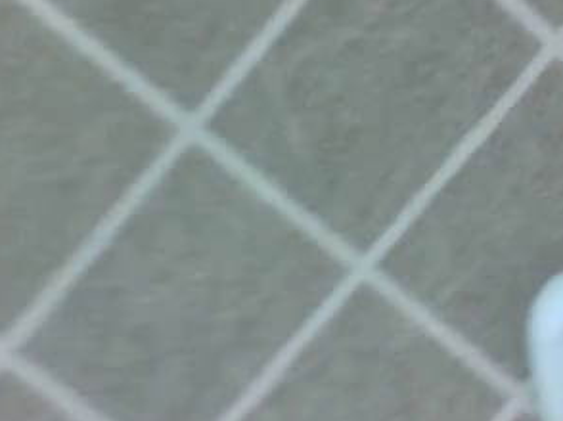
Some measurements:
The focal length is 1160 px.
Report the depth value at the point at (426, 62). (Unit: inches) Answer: 7.6 in
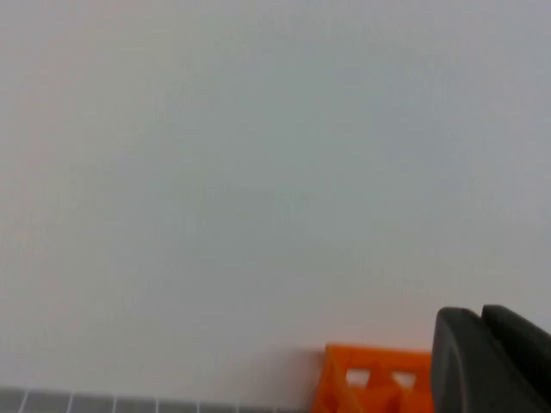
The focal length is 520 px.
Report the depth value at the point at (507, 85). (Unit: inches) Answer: 22.3 in
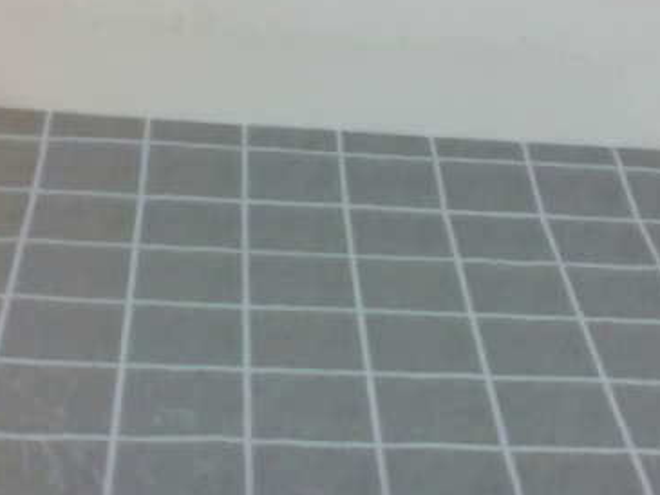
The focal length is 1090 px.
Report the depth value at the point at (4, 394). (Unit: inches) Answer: 15.7 in
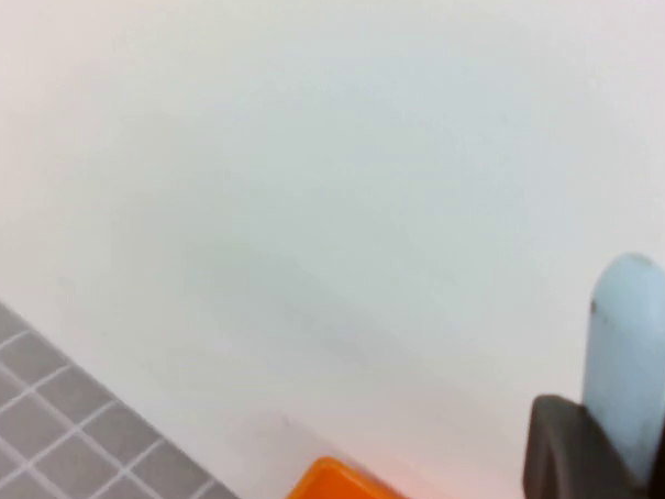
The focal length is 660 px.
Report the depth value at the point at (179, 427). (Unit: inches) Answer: 18.6 in
